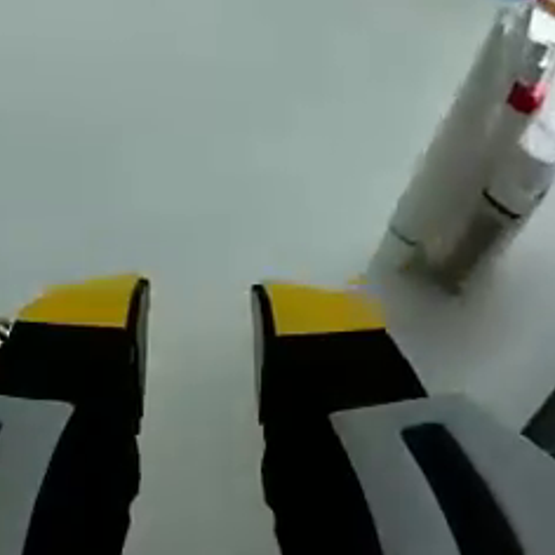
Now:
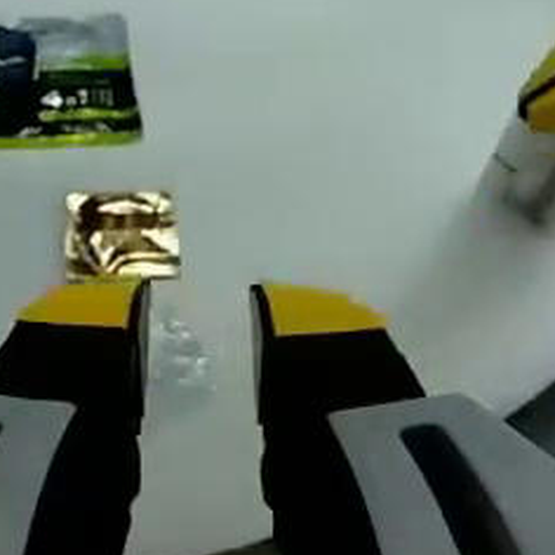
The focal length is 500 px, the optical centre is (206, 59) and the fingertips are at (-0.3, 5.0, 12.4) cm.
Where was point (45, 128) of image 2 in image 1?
out of view
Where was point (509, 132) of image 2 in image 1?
[409, 195]
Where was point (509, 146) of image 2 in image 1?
[409, 213]
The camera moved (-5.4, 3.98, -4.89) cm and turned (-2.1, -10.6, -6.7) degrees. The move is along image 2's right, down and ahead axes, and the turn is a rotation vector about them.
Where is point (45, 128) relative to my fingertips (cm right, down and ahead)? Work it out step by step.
Same point in image 1: out of view, so can't triangulate
Depth by eye ≈ 32.9 cm
Right of the camera ≈ -11.1 cm
Down from the camera ≈ 4.7 cm
Offset = (right, down, depth) − fingertips = (-11.1, 4.7, 32.9) − (-0.3, 5.0, 12.4) = (-10.8, -0.3, 20.5) cm
Between the fingers? no
